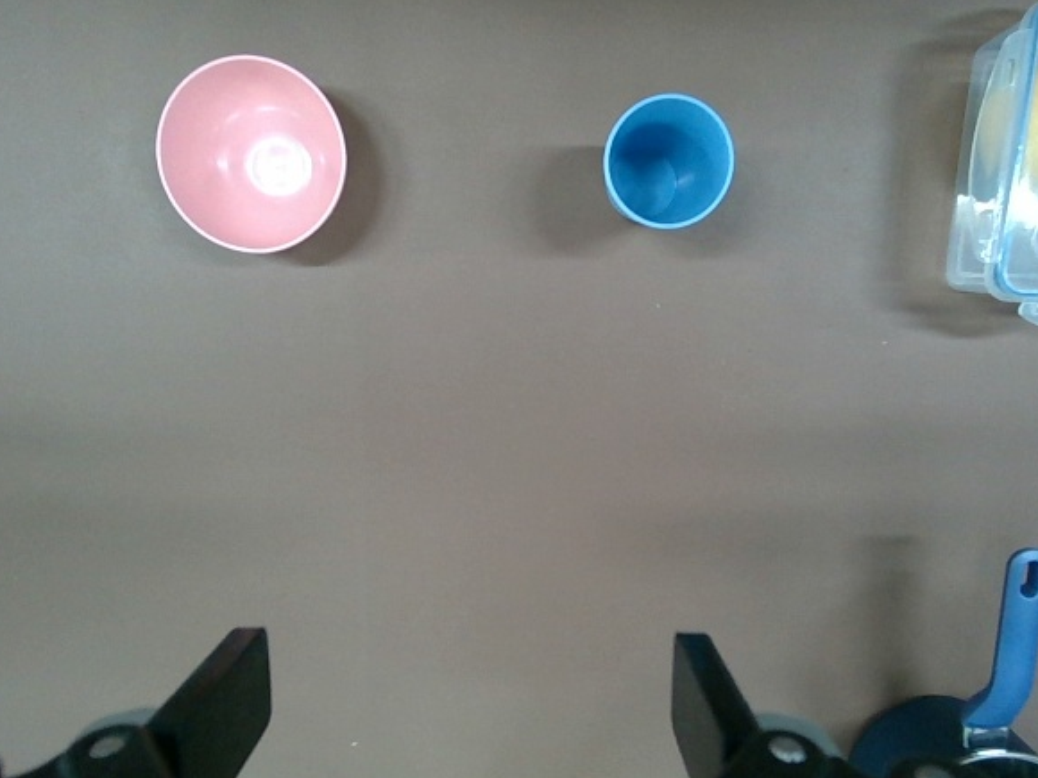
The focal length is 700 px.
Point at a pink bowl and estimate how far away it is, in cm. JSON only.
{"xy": [251, 138], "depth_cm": 52.6}
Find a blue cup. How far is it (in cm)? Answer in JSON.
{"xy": [668, 160], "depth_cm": 52.2}
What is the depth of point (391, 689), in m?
0.617
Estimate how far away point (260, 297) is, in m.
0.560
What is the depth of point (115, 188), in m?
0.546
